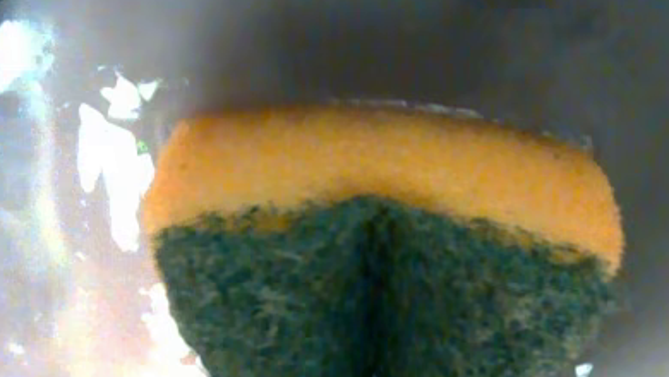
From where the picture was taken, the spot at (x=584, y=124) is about 7.4 cm away.
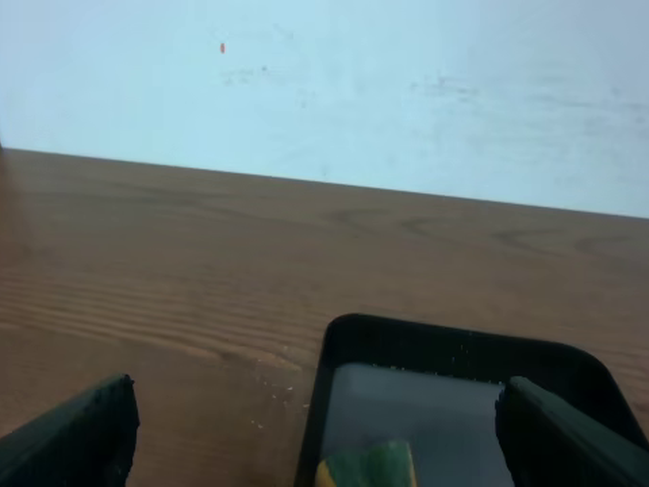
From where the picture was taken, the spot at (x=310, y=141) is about 58.9 cm away.
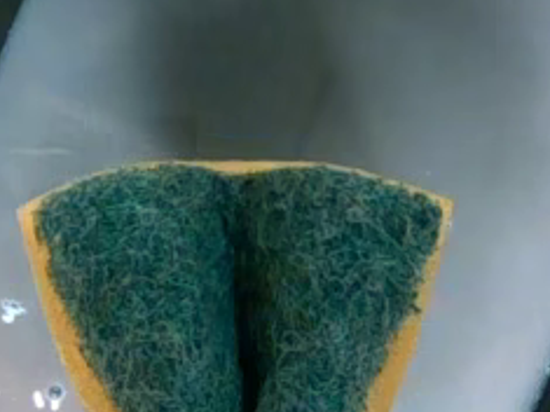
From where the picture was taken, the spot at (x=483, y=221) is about 21.1 cm away.
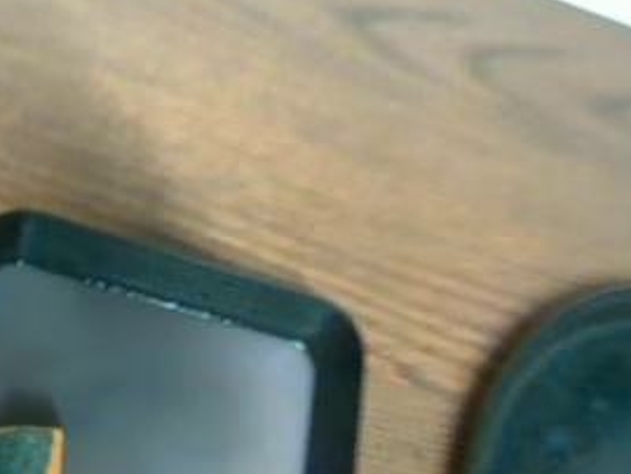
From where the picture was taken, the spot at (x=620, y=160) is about 56.9 cm away.
